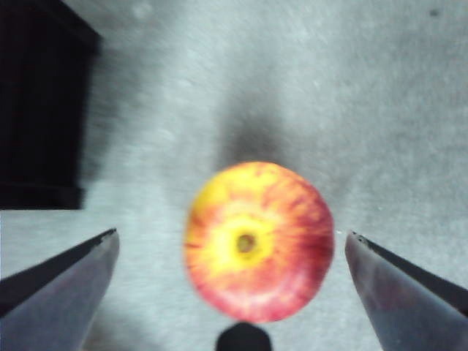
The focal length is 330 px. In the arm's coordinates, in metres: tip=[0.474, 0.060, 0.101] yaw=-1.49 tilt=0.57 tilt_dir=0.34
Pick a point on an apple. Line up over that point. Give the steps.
Apple: at (257, 242)
Going straight down, the gripper lands at: (247, 251)
Gap right in the image: about 0.003 m
Gap up in the image: about 0.004 m
Image right, in the arm's axes = (cos(yaw), sin(yaw)) = (cos(-1.49), sin(-1.49)) = (0.081, -0.997)
Image up, in the arm's axes = (-sin(yaw), cos(yaw)) = (0.997, 0.081)
Move = gap right * image right + gap up * image up = 0.003 * (0.081, -0.997) + 0.004 * (0.997, 0.081) = (0.004, -0.003) m
Target = tip + move = (0.474, 0.060) + (0.004, -0.003) = (0.478, 0.057) m
Length of the move = sqrt(0.004^2 + (-0.003)^2) = 0.005 m
Lined up before the move (within 0.02 m)? 0.005 < 0.02, so yes
